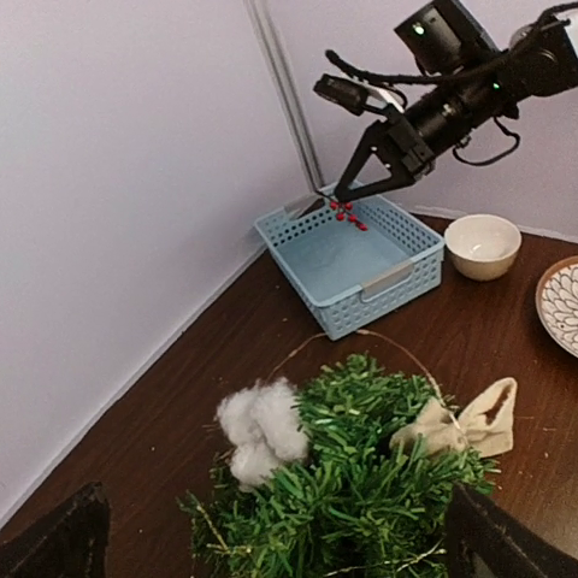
Prompt: Would a gripper starting at the left edge of the image have less or more risk of hitting the beige bow than one at the right edge?
Response: less

Prompt: Shove the beige bow toward the white cotton tuft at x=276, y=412: does it go right or left in this picture?
Response: left

